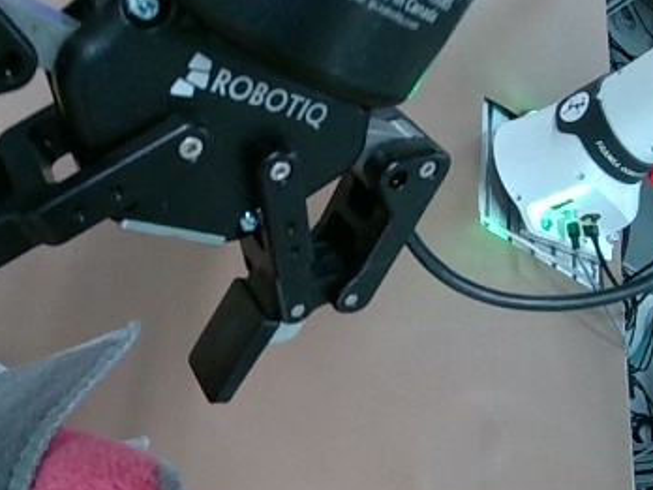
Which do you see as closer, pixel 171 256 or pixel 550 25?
pixel 171 256

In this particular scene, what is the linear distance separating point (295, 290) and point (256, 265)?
17 millimetres

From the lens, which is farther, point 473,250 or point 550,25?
point 550,25

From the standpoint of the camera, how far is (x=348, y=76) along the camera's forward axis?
0.630 feet

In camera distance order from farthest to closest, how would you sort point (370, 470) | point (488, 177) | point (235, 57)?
point (488, 177) → point (370, 470) → point (235, 57)

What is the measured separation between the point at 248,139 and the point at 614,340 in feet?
2.900

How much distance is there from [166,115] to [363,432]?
52.9 centimetres

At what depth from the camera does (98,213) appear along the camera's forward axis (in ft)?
0.644

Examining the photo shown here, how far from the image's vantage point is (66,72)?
0.585ft

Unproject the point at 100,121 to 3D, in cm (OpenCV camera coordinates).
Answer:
(-5.9, -3.2, 18.6)

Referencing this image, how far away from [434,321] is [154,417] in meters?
0.345

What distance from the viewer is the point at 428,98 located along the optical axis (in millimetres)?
931

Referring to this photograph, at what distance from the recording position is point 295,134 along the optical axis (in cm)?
21.0

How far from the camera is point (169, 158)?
197 mm

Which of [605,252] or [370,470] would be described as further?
[605,252]

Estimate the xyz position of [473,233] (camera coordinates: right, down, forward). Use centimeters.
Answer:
(17.0, -1.2, 88.6)

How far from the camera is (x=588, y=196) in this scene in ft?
3.016

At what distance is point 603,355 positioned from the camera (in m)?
0.955

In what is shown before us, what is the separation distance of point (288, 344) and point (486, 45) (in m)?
0.603

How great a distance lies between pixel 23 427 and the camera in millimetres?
159

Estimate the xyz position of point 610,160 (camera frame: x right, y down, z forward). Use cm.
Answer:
(32.1, -9.5, 87.9)

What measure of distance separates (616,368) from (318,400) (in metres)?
0.482

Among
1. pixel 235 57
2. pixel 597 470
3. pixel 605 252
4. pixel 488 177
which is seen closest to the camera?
pixel 235 57
